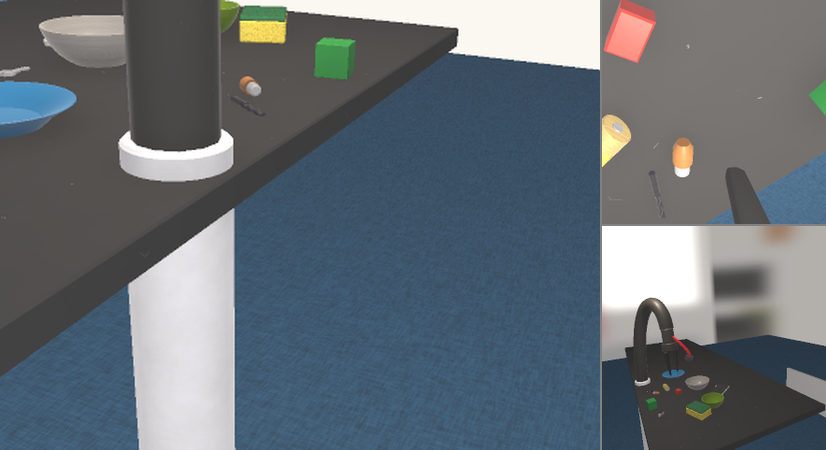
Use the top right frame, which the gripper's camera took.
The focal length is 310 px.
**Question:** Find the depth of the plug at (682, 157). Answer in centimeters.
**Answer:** Its depth is about 24.7 centimeters.

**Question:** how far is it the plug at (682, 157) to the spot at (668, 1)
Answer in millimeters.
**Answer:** About 120 millimeters.

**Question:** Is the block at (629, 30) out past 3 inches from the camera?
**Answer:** Yes.

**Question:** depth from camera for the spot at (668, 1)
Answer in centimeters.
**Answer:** I'd say 18.7 centimeters.

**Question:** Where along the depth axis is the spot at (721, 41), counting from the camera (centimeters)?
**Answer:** It's 21.2 centimeters away.

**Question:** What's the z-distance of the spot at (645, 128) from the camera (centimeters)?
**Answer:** Somewhere near 24.3 centimeters.

